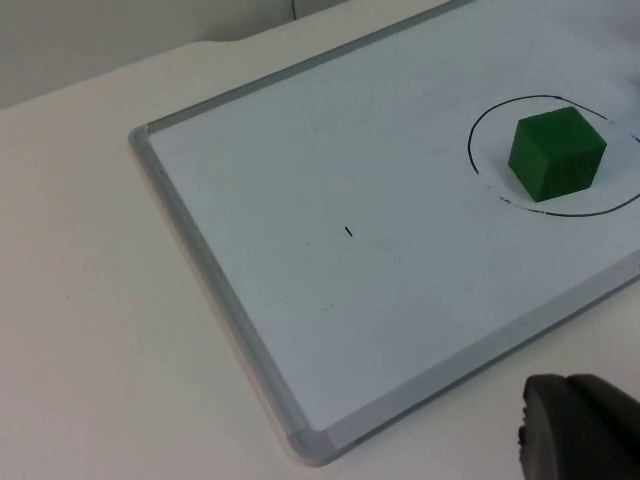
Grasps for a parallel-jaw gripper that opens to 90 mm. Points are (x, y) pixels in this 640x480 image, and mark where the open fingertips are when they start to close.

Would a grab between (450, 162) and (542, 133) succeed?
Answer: No

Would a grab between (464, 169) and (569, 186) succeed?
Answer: No

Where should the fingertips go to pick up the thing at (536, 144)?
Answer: [[502, 150], [607, 171]]

